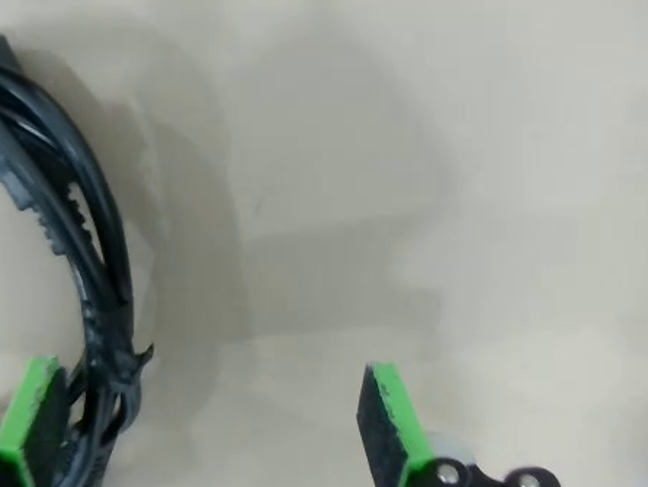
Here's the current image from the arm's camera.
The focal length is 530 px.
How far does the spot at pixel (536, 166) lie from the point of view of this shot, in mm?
Maybe 156 mm.

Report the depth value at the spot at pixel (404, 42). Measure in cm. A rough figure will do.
Somewhere near 14 cm.

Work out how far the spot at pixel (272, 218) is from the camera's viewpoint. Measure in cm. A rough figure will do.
Estimated at 15 cm.

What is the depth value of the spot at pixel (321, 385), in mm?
Estimated at 172 mm.

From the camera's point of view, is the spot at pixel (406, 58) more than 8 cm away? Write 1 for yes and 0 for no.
1

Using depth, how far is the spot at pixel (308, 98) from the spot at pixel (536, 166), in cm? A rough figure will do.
They're about 7 cm apart.

